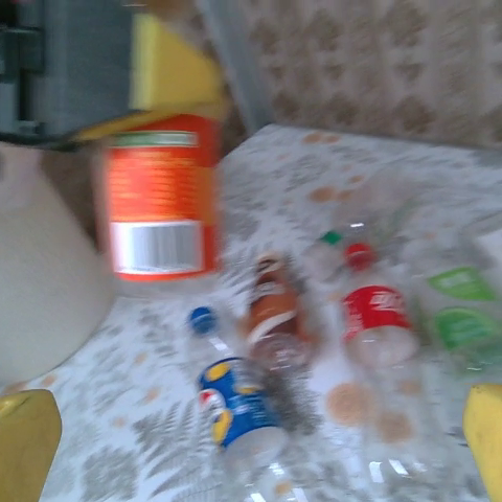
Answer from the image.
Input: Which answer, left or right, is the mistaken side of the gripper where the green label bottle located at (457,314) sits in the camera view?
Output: Left
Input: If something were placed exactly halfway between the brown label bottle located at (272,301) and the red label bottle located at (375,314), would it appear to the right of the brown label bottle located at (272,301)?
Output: Yes
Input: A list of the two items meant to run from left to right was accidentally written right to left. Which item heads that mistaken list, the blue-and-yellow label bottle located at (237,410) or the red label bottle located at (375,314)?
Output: The red label bottle
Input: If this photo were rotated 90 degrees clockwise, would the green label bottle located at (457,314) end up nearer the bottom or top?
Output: Bottom
